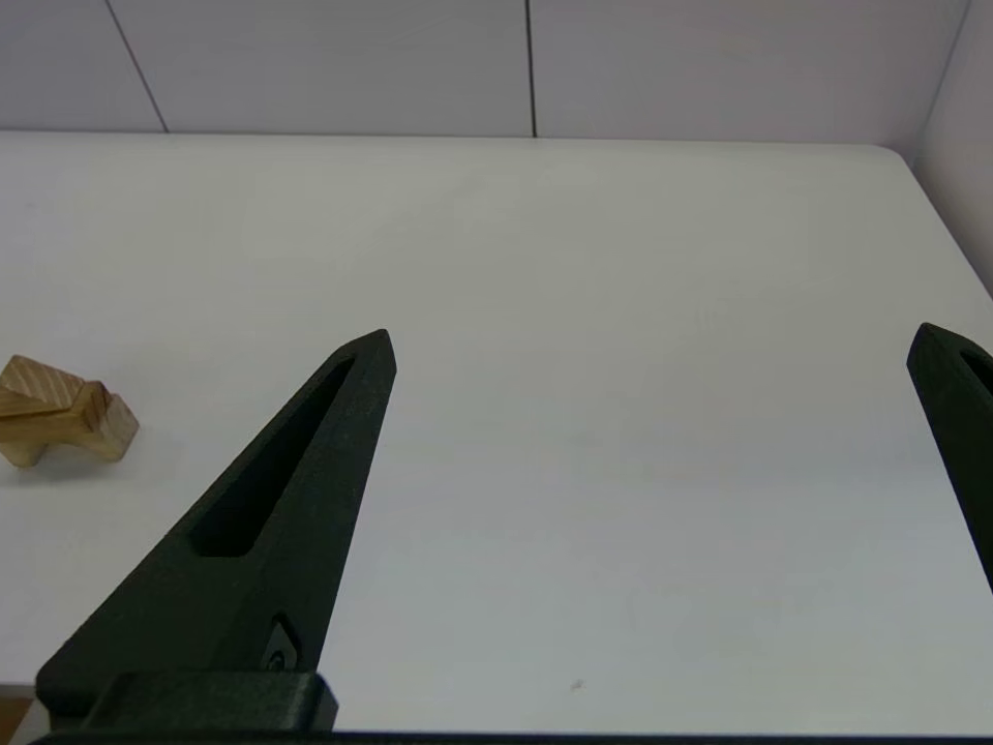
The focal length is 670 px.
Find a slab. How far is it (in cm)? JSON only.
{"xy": [81, 414], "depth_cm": 37.6}
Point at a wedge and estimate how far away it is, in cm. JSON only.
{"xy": [29, 380], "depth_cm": 38.1}
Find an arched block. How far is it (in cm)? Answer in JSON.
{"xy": [24, 451], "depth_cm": 38.5}
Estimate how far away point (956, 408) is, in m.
0.11
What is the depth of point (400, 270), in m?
0.52
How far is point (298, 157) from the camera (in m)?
0.66
